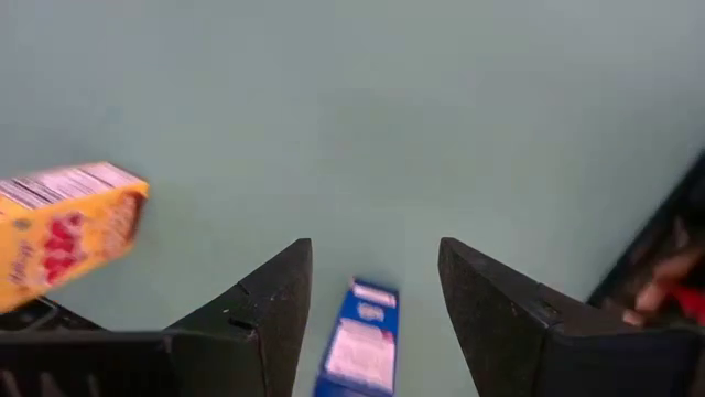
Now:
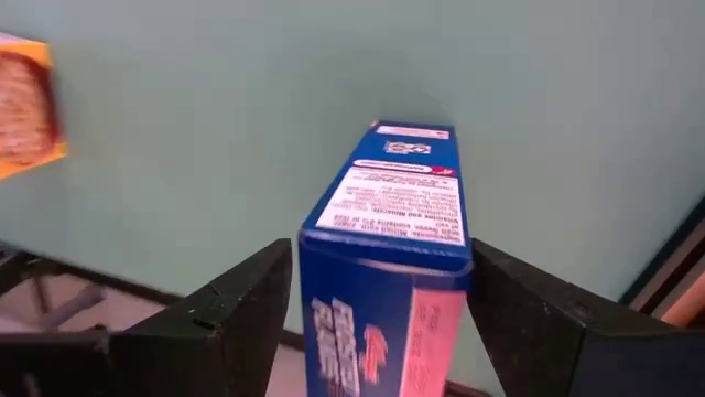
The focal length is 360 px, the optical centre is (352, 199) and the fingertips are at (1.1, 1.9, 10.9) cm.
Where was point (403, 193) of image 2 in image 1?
[367, 353]
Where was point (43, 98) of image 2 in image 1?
[134, 214]
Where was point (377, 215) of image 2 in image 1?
[354, 367]
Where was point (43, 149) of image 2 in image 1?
[121, 248]
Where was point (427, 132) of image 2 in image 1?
[383, 296]
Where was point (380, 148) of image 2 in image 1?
[356, 310]
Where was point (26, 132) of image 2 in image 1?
[117, 238]
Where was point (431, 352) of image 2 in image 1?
out of view
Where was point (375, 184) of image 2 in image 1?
[353, 343]
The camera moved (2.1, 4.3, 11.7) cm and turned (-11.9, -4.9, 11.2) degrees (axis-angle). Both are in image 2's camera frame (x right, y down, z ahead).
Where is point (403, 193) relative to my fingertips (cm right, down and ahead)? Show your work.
In image 1: (367, 353)
Lens distortion: small
Without the rotation = (367, 353) rotated by (11.9, 4.9, -11.2) degrees = (417, 264)
Disparity in y = 264 - 193 = 71 px
Pixels from centre = 264 - 199 = 65 px
Depth = (focal length · move down - pixels from centre · move ahead) / disparity = (360 · 4.3 - 65 · 11.7) / 71 = (1548 - 760.5) / 71 = 787.5 / 71 = 11.1 cm
Right of the camera = (x - centre x) · depth / focal length = (403 - 352) · 11.1 / 360 = 1.6 cm
Down from the camera = (y - centre y) · depth / focal length = (193 - 199) · 11.1 / 360 = -0.2 cm
Offset = (right, down, depth) - fingertips = (1.6, -0.2, 11.1) - (1.1, 1.9, 10.9) = (0.5, -2.1, 0.2) cm
Would closing now pinch that exact spot? no
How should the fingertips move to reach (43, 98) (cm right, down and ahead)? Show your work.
In image 1: (134, 214)
Lens distortion: small
Without the rotation = (134, 214) rotated by (11.9, 4.9, -11.2) degrees = (173, 178)
Disparity in x = 173 - 43 = 130 px
Pixels from centre = 173 - 352 = -179 px
Depth = (focal length · move right - pixels from centre · move ahead) / disparity = (360 · 2.1 - (-179) · 11.7) / 130 = (756 - (-2094.3)) / 130 = 2850.3 / 130 = 21.9 cm
Right of the camera ≈ -19.1 cm
Down from the camera ≈ -6.2 cm
Offset = (right, down, depth) - fingertips = (-19.1, -6.2, 21.9) - (1.1, 1.9, 10.9) = (-20.2, -8.1, 11.0) cm
Would closing now pinch that exact spot? no
